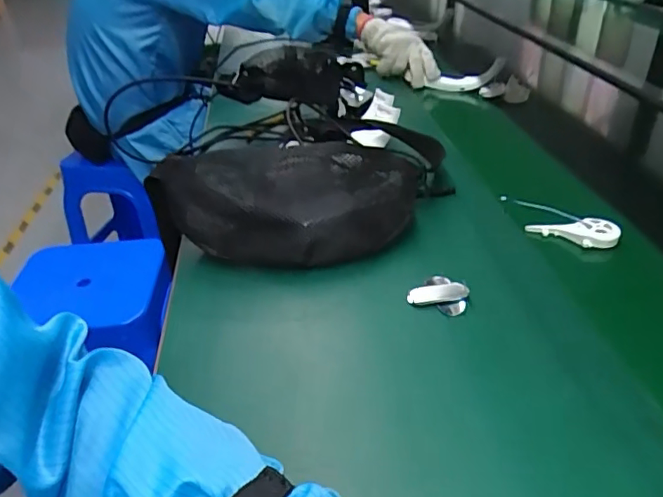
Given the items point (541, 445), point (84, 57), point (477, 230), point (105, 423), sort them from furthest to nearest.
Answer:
point (84, 57)
point (477, 230)
point (541, 445)
point (105, 423)

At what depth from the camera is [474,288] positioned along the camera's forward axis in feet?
1.731

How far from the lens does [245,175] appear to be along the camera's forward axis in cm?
61.5

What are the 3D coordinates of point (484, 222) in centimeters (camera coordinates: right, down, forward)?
(18.1, -3.0, 63.7)

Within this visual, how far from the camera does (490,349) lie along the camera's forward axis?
475 millimetres

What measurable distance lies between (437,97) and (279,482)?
3.135 feet

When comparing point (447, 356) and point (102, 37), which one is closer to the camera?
point (447, 356)

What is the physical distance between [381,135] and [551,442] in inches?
19.80

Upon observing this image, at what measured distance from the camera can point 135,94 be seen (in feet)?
4.572

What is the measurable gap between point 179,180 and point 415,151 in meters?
0.344

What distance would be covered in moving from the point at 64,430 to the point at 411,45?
983mm

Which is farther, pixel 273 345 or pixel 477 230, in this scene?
pixel 477 230

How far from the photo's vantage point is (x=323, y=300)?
543 mm

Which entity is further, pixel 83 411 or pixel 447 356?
pixel 447 356

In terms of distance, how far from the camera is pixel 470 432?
16.98 inches

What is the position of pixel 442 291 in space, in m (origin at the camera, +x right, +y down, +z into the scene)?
(0.108, 0.042, 0.527)

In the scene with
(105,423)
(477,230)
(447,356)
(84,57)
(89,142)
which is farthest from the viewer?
(89,142)

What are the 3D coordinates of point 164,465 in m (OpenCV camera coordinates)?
(-0.087, 0.113, 0.282)

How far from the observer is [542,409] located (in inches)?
16.74

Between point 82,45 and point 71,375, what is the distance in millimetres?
1230

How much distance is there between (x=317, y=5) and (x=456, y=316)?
2.522ft

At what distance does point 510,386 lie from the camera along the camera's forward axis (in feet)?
1.450

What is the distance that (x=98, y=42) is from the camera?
1280mm
